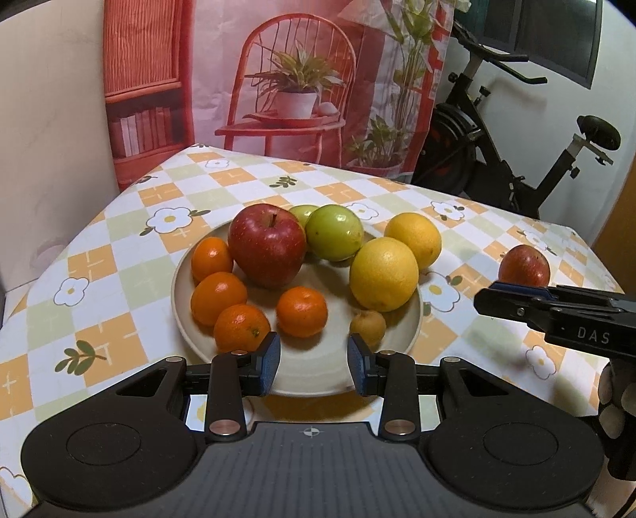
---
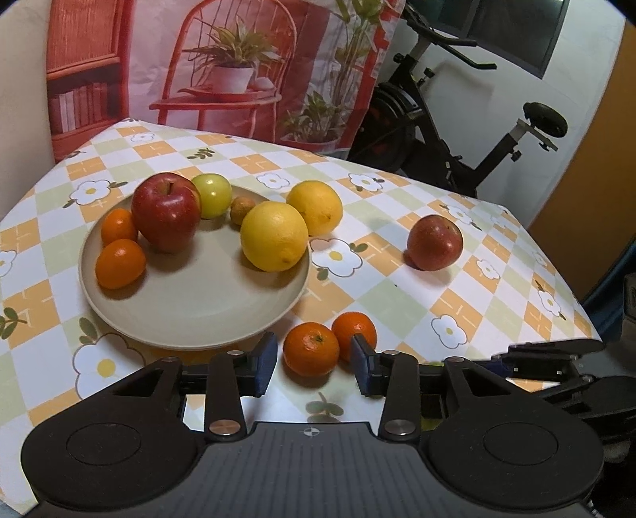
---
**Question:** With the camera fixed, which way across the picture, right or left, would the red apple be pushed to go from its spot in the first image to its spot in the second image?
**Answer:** left

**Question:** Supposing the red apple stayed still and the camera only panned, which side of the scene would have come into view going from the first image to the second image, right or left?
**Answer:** right

